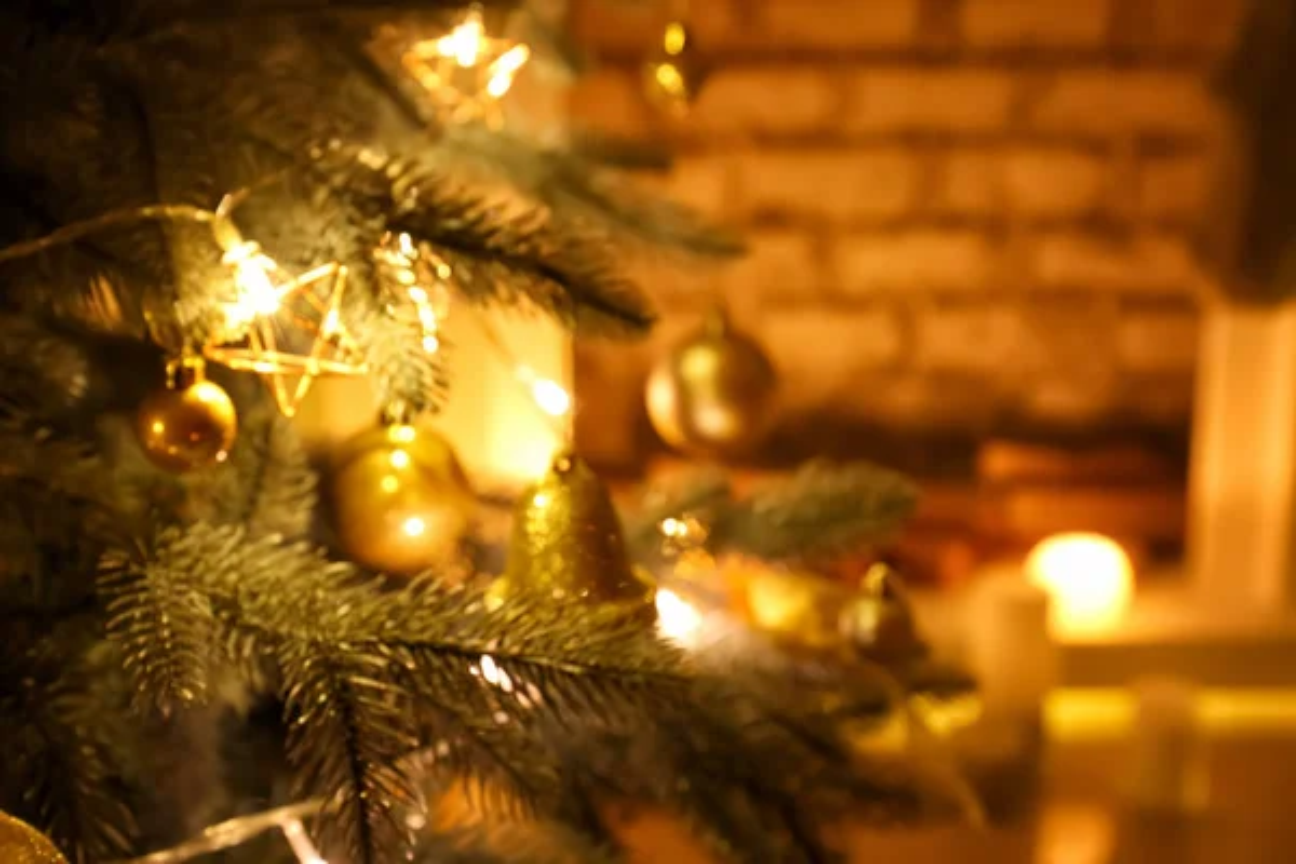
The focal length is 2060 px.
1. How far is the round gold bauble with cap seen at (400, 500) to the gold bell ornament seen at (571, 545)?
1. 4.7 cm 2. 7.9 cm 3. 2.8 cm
2.
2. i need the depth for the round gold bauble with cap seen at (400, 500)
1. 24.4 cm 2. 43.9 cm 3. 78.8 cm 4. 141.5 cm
3.
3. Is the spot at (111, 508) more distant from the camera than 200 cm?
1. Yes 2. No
2.
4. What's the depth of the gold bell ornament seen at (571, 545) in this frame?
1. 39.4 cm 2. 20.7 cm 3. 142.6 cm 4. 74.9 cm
4.
